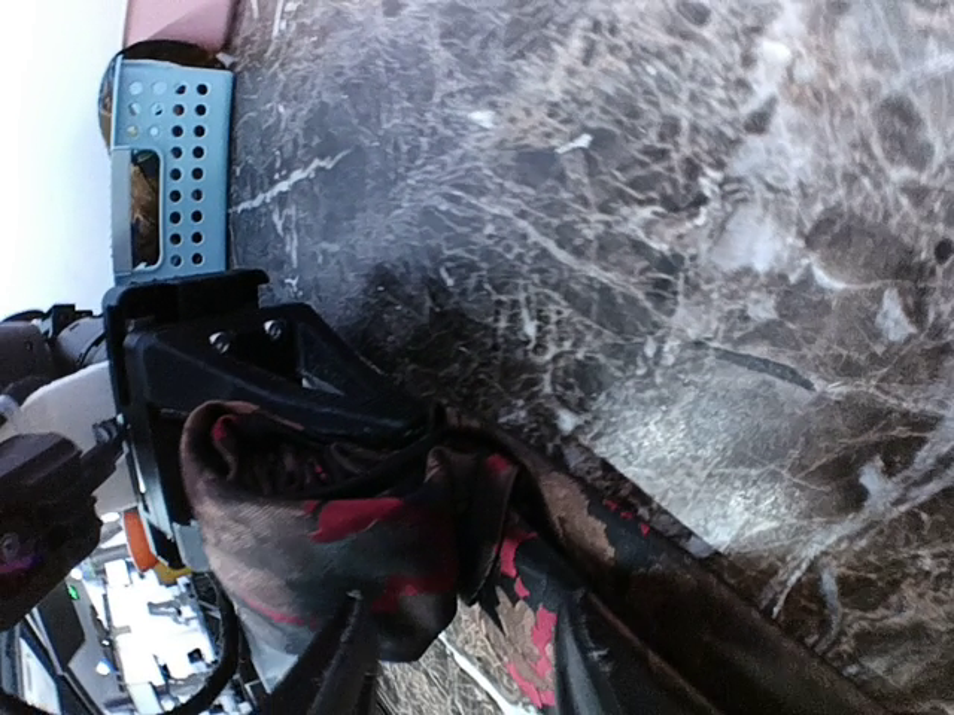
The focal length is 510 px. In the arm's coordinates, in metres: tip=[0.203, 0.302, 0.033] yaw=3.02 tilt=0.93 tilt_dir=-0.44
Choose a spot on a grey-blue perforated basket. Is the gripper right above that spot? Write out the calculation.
Grey-blue perforated basket: pixel (170, 107)
Spot straight below the gripper: (530, 583)
Offset right in the picture ≈ -0.285 m
Offset up in the picture ≈ 0.182 m
Picture right, in the arm's axes = (cos(yaw), sin(yaw)) = (cos(3.02), sin(3.02)) = (-0.993, 0.121)
Picture up, in the arm's axes = (-sin(yaw), cos(yaw)) = (-0.121, -0.993)
Move = offset right * picture right + offset up * picture up = -0.285 * (-0.993, 0.121) + 0.182 * (-0.121, -0.993) = (0.261, -0.215) m
New position = tip + move = (0.203, 0.302) + (0.261, -0.215) = (0.464, 0.087) m
Length of the move = sqrt(0.261^2 + (-0.215)^2) = 0.338 m
Lined up (within 0.02 m)? 0.338 >= 0.02, so no
